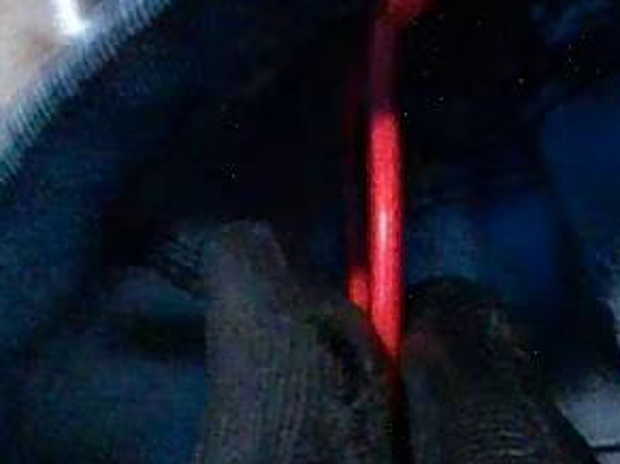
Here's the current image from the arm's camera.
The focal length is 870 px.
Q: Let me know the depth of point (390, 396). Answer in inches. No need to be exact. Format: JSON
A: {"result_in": 3}
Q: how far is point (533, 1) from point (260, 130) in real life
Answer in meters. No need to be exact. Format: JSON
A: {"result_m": 0.03}
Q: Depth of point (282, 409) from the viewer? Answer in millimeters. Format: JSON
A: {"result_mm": 65}
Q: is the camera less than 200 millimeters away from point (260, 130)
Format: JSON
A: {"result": true}
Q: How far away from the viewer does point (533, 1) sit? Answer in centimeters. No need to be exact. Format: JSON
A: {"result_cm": 10}
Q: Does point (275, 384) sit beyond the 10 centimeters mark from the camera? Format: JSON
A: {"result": false}
